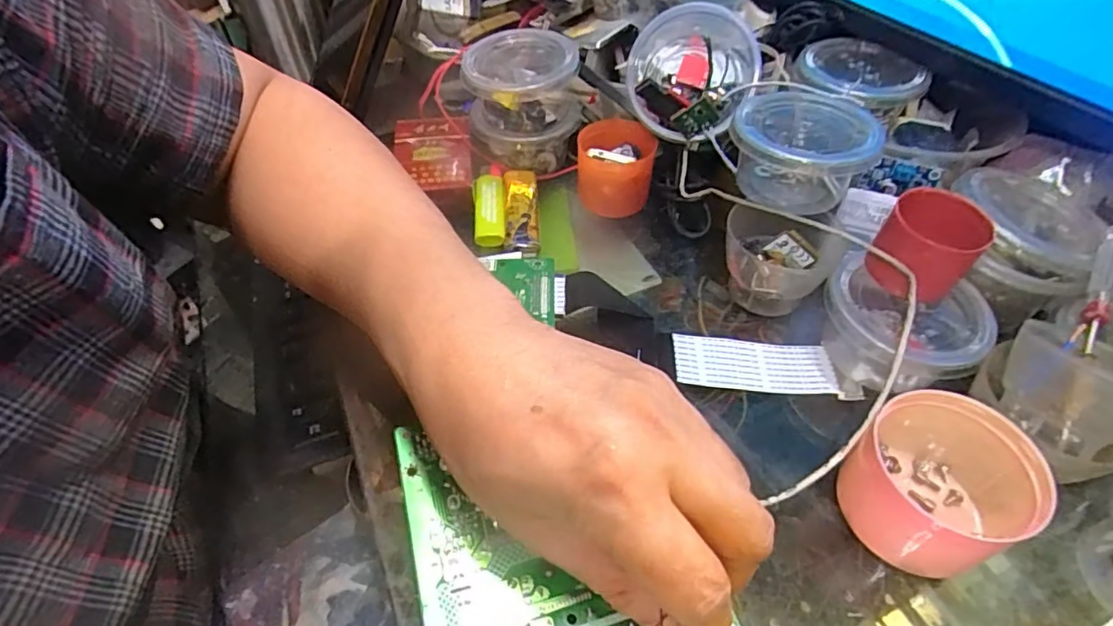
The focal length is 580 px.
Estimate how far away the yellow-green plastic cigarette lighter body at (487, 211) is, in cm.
39.1
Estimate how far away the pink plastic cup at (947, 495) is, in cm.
25.2
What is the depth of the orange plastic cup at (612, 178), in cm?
39.8
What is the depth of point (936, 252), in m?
0.277
